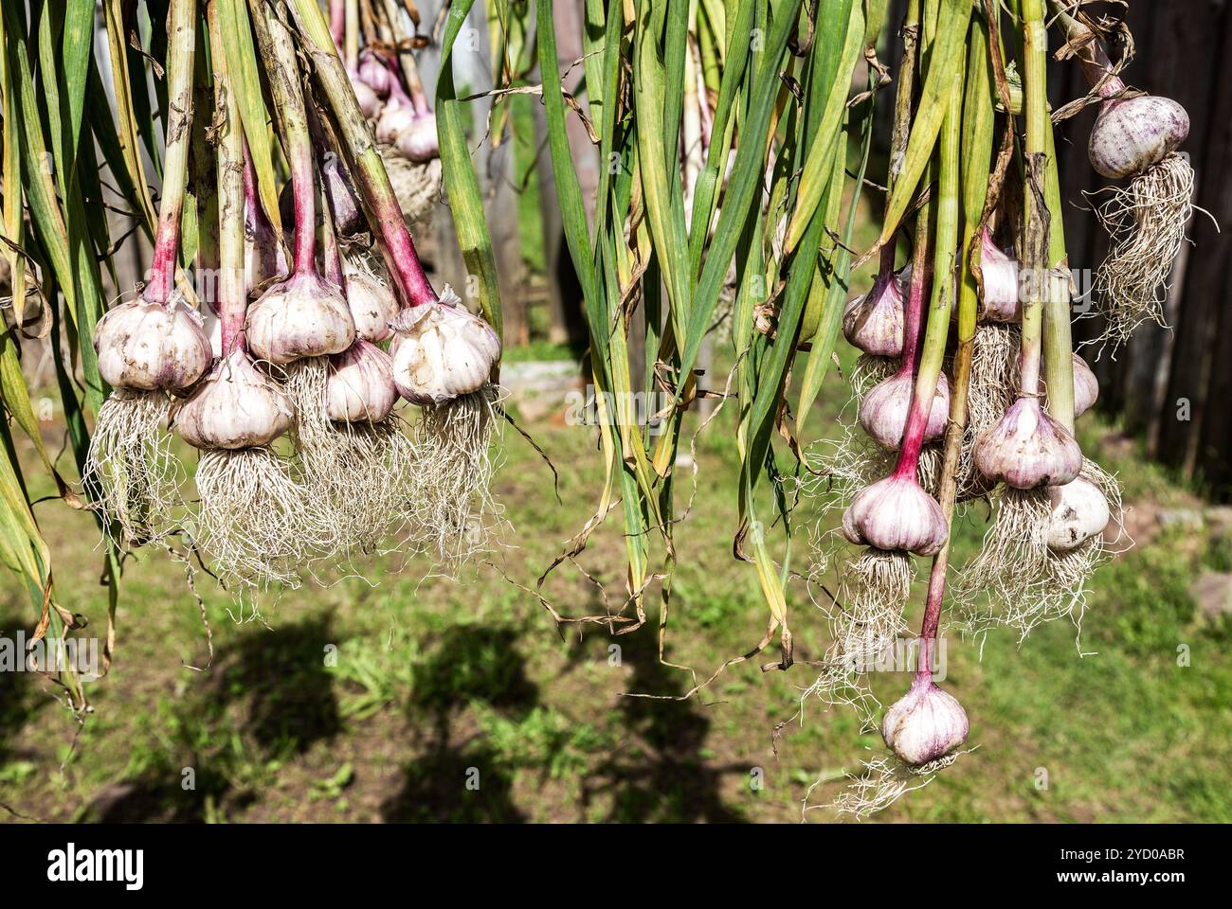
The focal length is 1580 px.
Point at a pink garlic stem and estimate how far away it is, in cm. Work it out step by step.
Location: (910, 355)
Endpoints: (912, 478), (919, 257)
Span in the image = sqrt((919 - 912)**2 + (478 - 257)**2) = 221 px
Physical span ~ 10.5 cm
Depth = focal length * physical span / span in the image = 1580 * 10.5 / 221 = 75.1 cm
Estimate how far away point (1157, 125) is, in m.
0.745
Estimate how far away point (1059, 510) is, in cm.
76.7
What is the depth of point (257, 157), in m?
0.757
